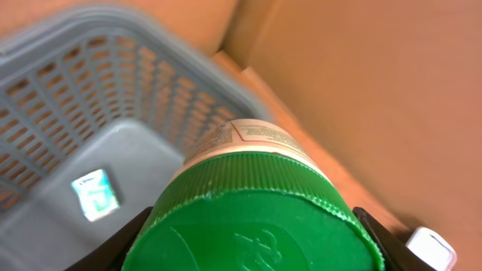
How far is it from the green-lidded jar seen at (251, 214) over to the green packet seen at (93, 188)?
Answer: 44.1 centimeters
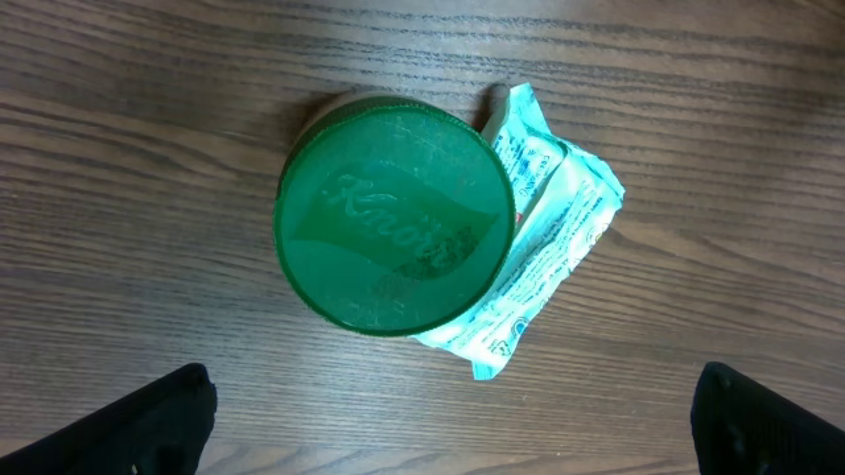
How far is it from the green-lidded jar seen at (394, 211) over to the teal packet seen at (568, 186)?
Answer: 9.2 centimeters
